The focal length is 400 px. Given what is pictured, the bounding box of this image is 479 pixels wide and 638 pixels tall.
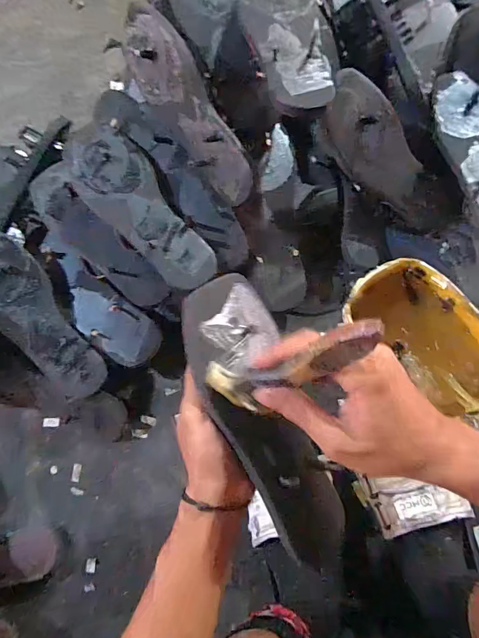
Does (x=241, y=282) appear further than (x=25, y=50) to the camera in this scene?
No

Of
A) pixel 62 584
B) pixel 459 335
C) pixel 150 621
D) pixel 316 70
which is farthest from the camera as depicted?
pixel 62 584

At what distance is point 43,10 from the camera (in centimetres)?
70.6

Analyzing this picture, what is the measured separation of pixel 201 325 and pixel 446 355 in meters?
0.334

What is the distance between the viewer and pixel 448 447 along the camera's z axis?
24.3cm

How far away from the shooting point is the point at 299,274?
1.704 feet

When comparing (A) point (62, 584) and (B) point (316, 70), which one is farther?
(A) point (62, 584)

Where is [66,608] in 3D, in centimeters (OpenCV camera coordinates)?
(-22.9, 38.4, 53.8)

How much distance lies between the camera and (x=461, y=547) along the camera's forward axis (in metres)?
0.446

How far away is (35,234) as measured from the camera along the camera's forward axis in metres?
0.557

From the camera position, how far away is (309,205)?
1.706 ft

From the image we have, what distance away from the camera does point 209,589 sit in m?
0.310

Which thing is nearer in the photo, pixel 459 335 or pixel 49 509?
pixel 459 335

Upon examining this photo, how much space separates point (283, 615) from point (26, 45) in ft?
3.011

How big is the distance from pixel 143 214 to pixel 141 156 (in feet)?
0.256

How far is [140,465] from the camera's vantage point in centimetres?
57.3

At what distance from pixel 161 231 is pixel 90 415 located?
283 millimetres

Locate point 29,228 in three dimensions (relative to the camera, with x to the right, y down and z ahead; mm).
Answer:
(-289, -125, 555)

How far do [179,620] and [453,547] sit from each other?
0.319 meters

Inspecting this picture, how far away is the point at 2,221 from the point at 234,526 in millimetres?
490

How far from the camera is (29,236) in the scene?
21.73 inches

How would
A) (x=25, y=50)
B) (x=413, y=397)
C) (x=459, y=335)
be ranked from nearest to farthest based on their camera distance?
1. (x=413, y=397)
2. (x=459, y=335)
3. (x=25, y=50)

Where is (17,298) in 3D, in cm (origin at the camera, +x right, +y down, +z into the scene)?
(-28.7, -2.7, 52.5)
